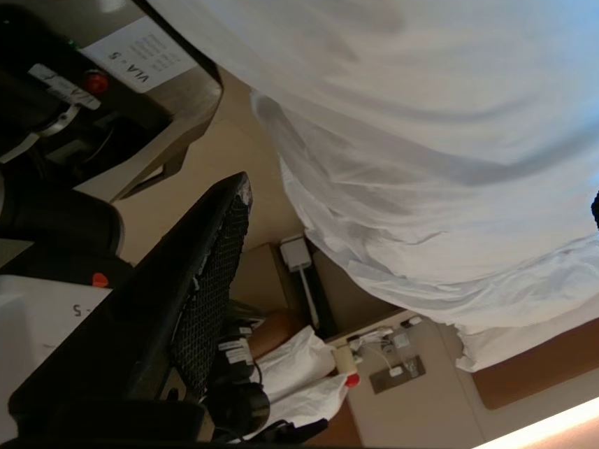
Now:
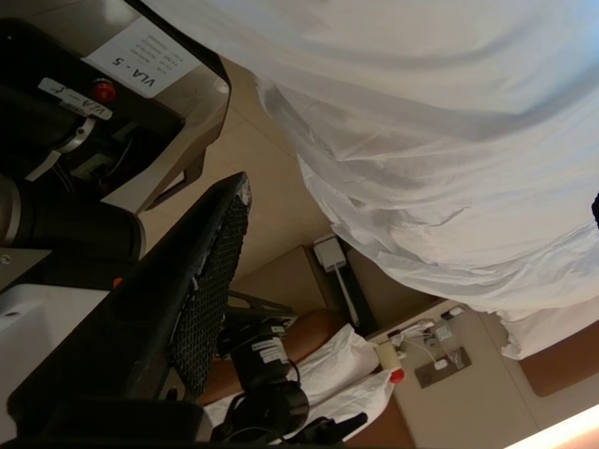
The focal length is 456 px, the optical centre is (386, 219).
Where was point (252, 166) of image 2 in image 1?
[229, 161]
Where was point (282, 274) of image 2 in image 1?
[246, 270]
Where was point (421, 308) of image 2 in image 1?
[381, 315]
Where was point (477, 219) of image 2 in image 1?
[451, 242]
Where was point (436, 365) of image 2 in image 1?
[391, 372]
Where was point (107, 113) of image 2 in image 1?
[96, 103]
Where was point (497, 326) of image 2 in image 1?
[453, 338]
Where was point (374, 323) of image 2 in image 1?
[334, 326]
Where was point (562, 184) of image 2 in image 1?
[533, 217]
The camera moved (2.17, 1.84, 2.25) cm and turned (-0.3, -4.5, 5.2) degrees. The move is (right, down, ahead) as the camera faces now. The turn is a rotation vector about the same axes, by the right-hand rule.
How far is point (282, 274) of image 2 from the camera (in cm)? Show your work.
Same point in image 1: (246, 270)
Lens distortion: small
Corrected for the turn = (246, 270) rotated by (0.3, 4.5, -5.2) degrees = (289, 277)
Disparity in x = 289 − 282 = 7 px, too small to triangulate
Estimated depth ≈ 180.2 cm
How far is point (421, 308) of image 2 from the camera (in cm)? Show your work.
Same point in image 1: (381, 315)
Lens distortion: small
Corrected for the turn = (381, 315) rotated by (0.3, 4.5, -5.2) degrees = (425, 311)
Disparity in x = 425 − 421 = 4 px, too small to triangulate
Estimated depth ≈ 173.9 cm
